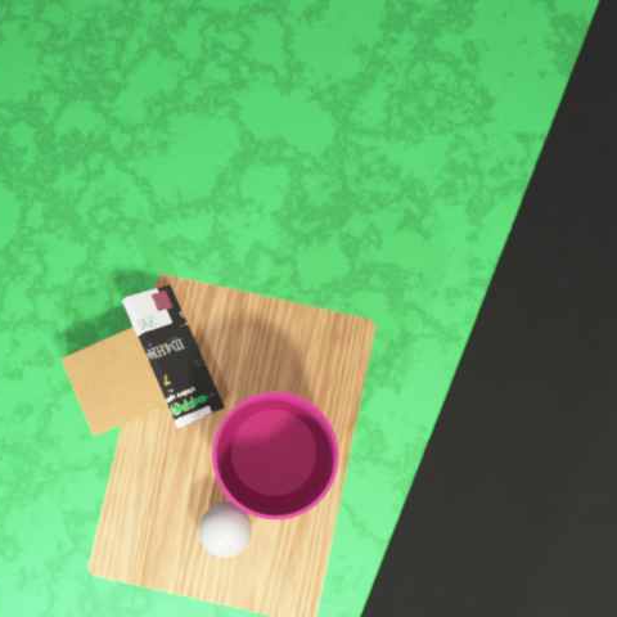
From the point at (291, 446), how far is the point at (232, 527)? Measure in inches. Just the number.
5.3
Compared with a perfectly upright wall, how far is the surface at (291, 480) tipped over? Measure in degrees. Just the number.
90
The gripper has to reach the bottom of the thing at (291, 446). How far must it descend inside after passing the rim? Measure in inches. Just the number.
4.5
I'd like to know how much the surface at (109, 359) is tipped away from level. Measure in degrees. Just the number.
0
